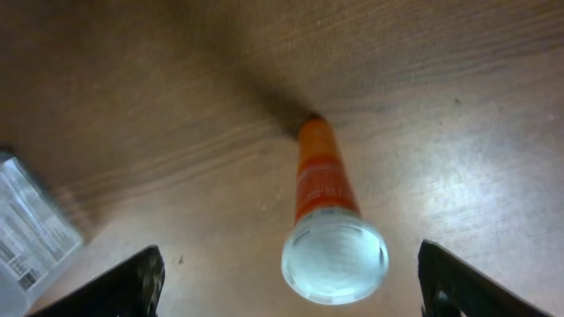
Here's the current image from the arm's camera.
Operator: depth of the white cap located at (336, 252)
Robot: around 9.0 cm
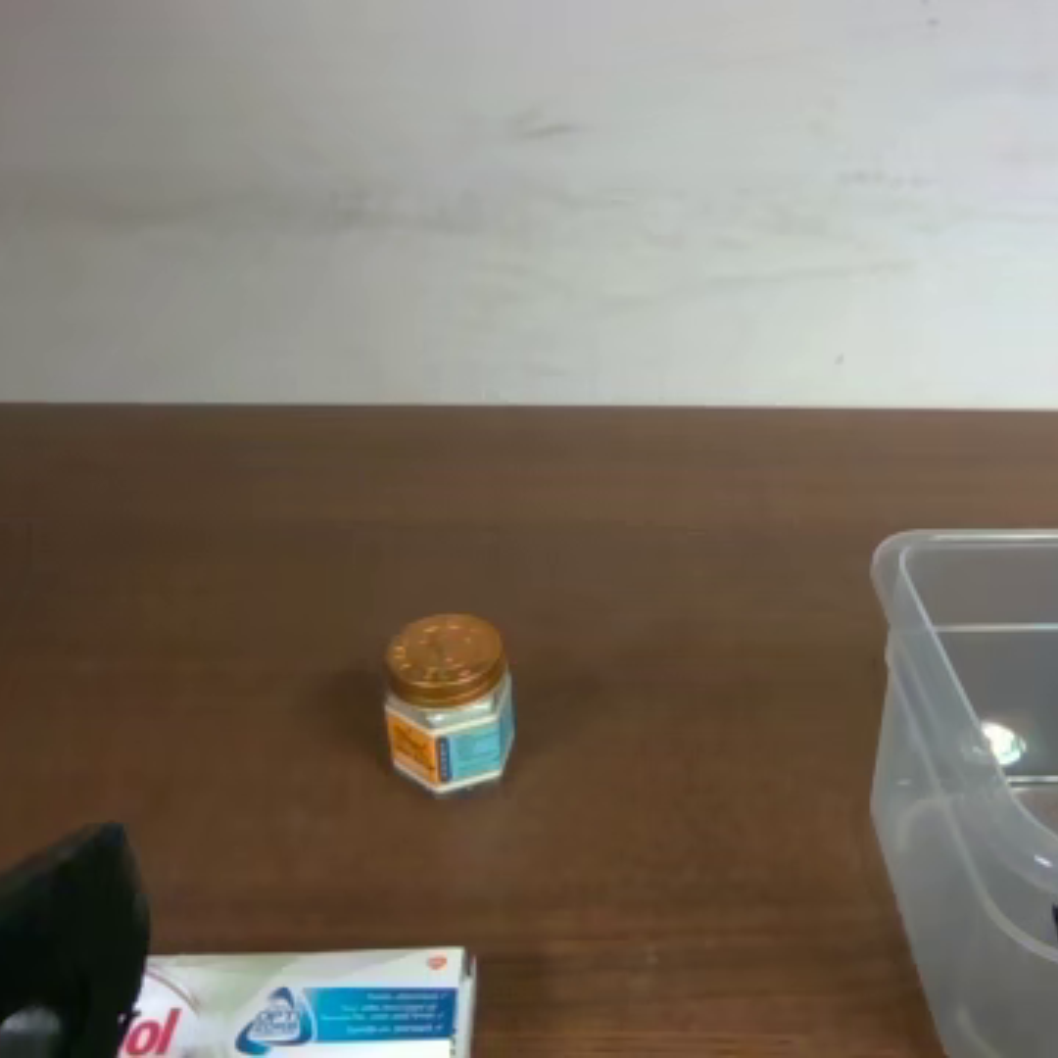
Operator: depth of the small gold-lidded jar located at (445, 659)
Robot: around 32.5 cm
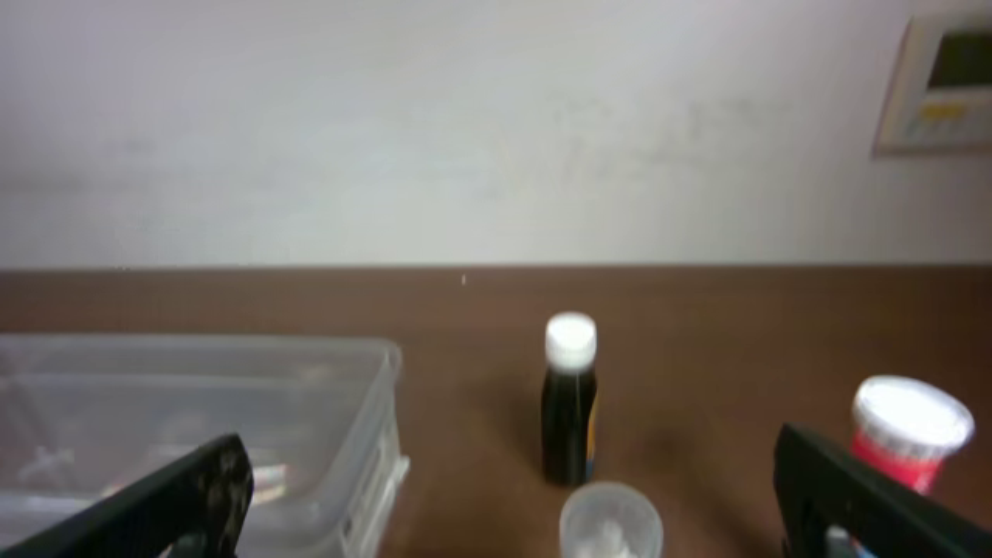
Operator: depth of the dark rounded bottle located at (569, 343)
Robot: around 29.1 cm
